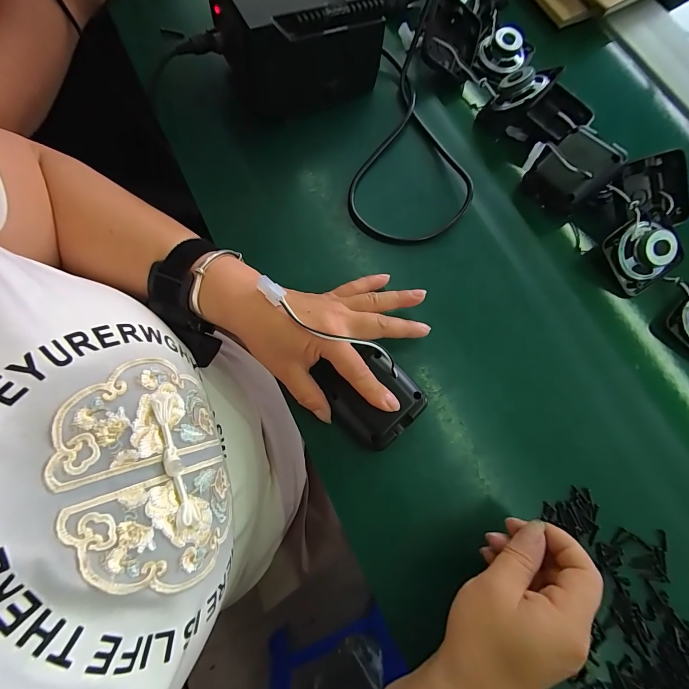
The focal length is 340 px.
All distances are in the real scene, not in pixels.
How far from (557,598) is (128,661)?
9.10 inches

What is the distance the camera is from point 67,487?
16.8 cm

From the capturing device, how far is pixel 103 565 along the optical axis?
16.1 centimetres

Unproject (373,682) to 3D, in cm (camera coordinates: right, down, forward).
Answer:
(1.8, 20.4, 20.4)

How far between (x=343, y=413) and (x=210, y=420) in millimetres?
101

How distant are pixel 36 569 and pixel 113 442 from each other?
5.9cm

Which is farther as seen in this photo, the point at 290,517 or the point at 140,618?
the point at 290,517

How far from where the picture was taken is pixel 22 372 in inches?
6.32

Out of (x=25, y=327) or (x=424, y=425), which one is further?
(x=424, y=425)

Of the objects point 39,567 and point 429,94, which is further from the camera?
point 429,94

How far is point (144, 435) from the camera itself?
198 mm

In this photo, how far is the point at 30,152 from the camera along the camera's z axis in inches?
10.12

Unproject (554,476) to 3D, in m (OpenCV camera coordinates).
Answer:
(0.178, 0.112, 0.286)

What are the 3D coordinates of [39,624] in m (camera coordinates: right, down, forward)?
(-0.131, 0.120, 0.145)

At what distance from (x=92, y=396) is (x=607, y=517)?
0.380m

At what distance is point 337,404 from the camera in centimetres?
27.3

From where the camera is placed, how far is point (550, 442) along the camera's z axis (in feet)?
0.973

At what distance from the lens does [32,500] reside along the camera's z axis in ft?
0.510

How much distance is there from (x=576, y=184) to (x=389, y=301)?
22.7 centimetres

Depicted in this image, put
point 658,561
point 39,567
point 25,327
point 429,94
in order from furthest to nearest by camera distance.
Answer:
1. point 429,94
2. point 658,561
3. point 25,327
4. point 39,567

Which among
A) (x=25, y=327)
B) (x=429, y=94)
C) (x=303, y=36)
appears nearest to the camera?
(x=25, y=327)

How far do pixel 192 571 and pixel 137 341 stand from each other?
14.0 centimetres

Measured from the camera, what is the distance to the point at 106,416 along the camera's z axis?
0.612 feet
